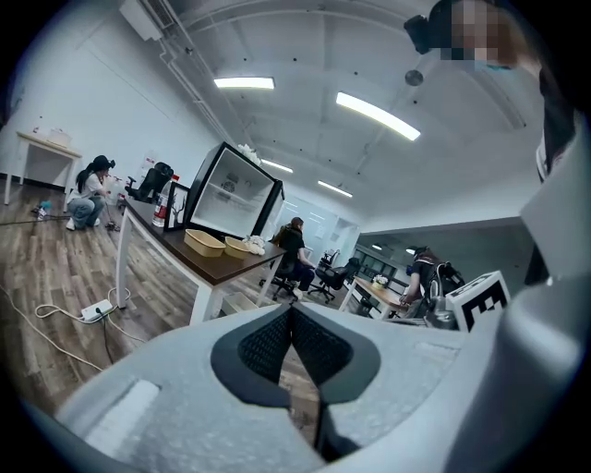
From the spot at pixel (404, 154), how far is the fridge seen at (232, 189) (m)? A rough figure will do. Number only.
4.05
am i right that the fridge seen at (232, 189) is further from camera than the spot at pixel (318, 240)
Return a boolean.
false
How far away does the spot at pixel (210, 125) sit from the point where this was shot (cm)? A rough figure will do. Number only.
288
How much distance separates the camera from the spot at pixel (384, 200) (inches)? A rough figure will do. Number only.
177
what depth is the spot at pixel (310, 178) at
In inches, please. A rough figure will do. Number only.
215
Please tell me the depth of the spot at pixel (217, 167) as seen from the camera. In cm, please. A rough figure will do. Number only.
80
